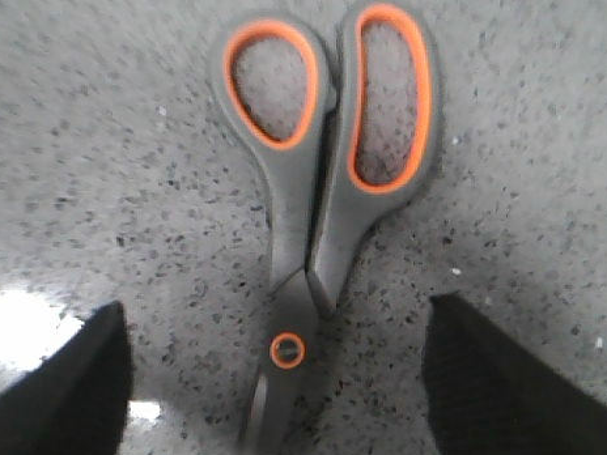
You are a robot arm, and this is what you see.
[request] I want to know the distance between the gripper fingertips and the scissors at (322, 217). Tell me briefly.
[reply] About 0.090 m from the scissors at (322, 217).
